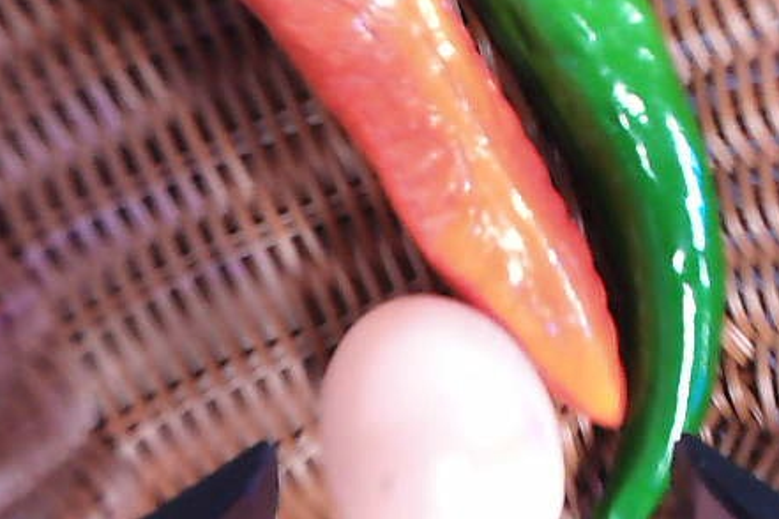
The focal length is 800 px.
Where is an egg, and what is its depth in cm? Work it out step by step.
Position in the image: (438, 426)
Edge pixels: (326, 474), (556, 428)
Span in pixels = √((556 − 326)² + (474 − 428)²) = 235 px
Physical span ≈ 4.4 cm
Distance = focal length × physical span / span in pixels = 800 × 4.4 / 235 = 15.0 cm
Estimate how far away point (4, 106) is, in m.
0.161
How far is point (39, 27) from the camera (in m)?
0.161
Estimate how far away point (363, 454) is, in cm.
14.3
